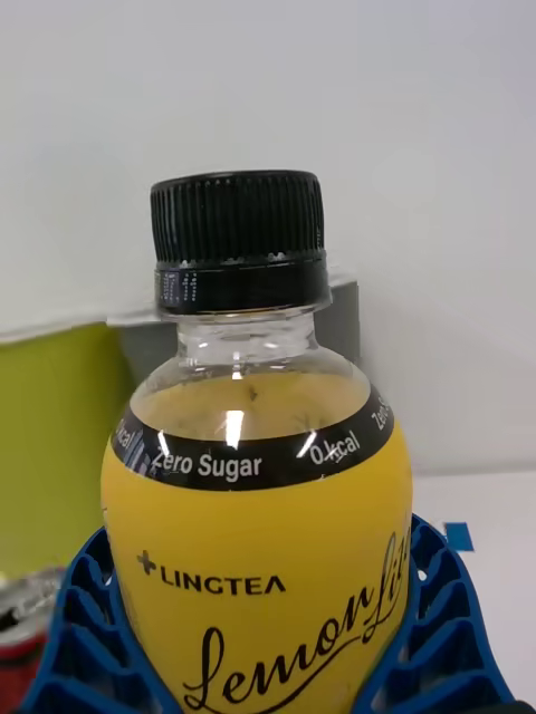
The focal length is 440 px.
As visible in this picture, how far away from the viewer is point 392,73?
36.1 cm

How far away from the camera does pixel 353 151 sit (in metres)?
0.39

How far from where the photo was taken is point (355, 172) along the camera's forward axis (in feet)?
1.28

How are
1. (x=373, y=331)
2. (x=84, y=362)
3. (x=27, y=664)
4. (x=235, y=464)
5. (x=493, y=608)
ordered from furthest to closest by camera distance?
(x=373, y=331)
(x=84, y=362)
(x=493, y=608)
(x=27, y=664)
(x=235, y=464)

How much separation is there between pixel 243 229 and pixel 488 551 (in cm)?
37.0

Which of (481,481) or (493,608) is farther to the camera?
(481,481)

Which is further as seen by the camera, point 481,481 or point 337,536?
point 481,481

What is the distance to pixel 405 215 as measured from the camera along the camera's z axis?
15.56 inches

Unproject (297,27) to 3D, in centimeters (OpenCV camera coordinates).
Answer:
(2.6, -27.9, 36.5)

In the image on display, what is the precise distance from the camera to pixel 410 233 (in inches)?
15.73

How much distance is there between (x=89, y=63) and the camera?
0.41 meters

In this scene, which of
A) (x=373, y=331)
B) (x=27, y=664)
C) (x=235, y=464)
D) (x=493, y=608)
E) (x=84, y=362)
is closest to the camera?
(x=235, y=464)

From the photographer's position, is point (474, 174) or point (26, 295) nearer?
point (474, 174)

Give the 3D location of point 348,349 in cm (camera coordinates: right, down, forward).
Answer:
(5.9, -0.6, 31.3)

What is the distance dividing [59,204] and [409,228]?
35.3 centimetres

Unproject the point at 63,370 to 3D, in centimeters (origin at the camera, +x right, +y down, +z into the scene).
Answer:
(-16.0, 1.0, 34.3)

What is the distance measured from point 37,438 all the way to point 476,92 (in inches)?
17.65

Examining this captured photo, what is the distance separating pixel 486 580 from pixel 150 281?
1.310ft

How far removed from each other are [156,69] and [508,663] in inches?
20.74

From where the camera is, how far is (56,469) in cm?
34.9

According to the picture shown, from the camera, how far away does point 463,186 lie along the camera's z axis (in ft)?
1.25

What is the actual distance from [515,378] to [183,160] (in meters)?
0.38

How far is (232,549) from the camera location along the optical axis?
71 millimetres
